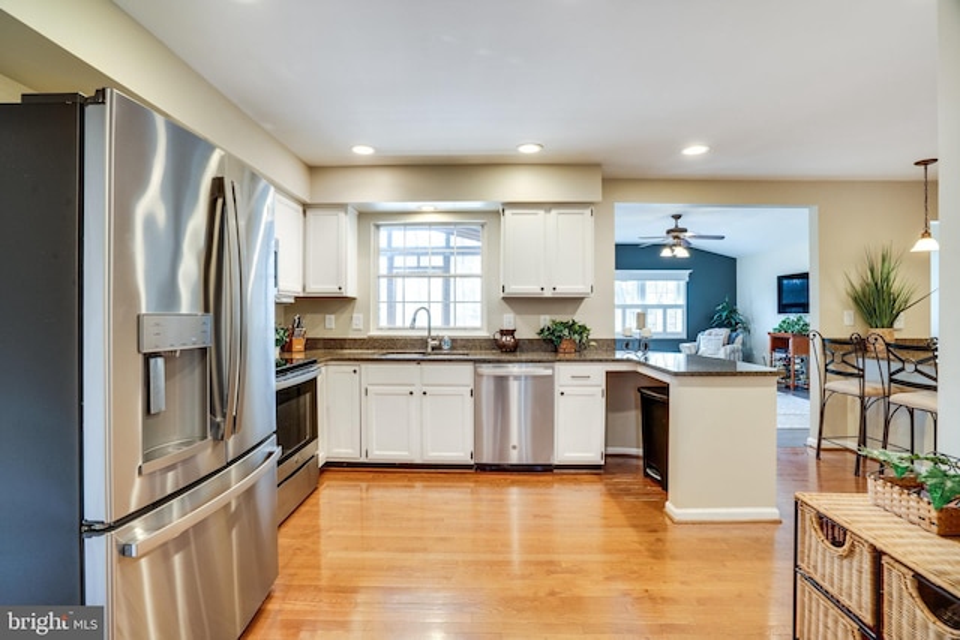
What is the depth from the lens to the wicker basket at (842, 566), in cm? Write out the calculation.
Opposite edges: (798, 500), (876, 633)
Physical span parallel to the image plane ≈ 47.0 cm
Apparent span = sqrt((876 - 798)^2 + (633 - 500)^2) = 154 px
Focal length ≈ 450 px
Distance from the camera = focal length * physical span / apparent span = 450 * 47.0 / 154 = 137.3 cm
